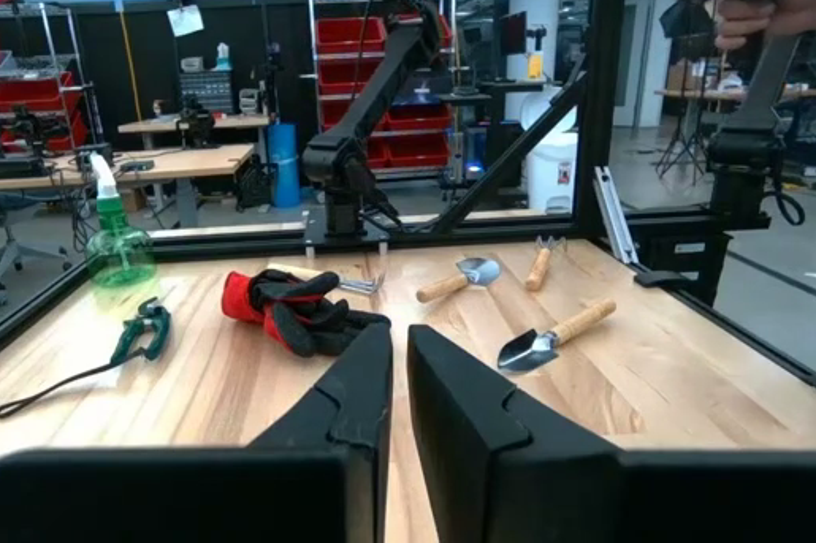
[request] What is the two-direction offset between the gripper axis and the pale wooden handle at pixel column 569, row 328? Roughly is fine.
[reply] right: 7 in, then down: 7 in
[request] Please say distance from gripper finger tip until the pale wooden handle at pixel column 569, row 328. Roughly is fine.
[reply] 17 in
